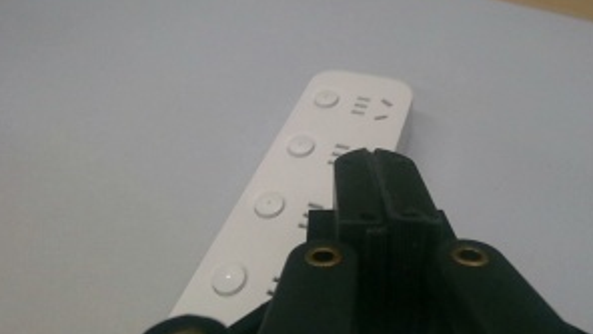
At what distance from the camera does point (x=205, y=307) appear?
The distance from the camera to point (x=205, y=307) is 7.4 in.
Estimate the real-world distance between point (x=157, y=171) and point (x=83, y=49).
The distance separating point (x=157, y=171) and point (x=83, y=49) is roughly 7.2 in.
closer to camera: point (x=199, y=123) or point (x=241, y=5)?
Of point (x=199, y=123) and point (x=241, y=5), nearest the camera position is point (x=199, y=123).
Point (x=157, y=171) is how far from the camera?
From the lens, point (x=157, y=171) is about 11.3 in away.
